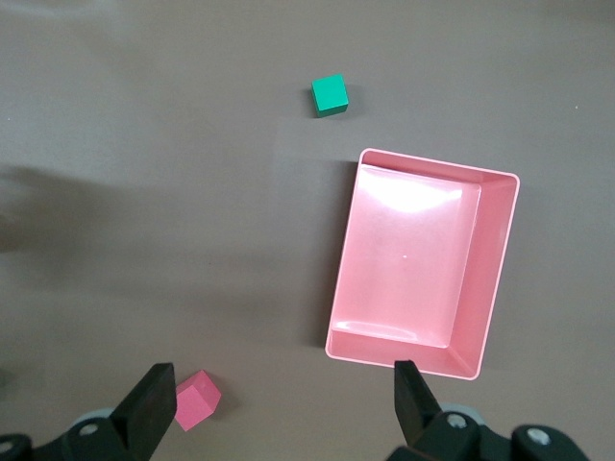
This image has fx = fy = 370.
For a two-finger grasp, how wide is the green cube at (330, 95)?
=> That'd be about 4.9 centimeters.
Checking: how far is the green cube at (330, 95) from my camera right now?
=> 58.2 centimeters from the camera.
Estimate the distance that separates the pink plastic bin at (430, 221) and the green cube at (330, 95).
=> About 27.1 centimeters apart.
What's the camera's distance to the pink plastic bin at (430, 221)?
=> 64.5 centimeters.
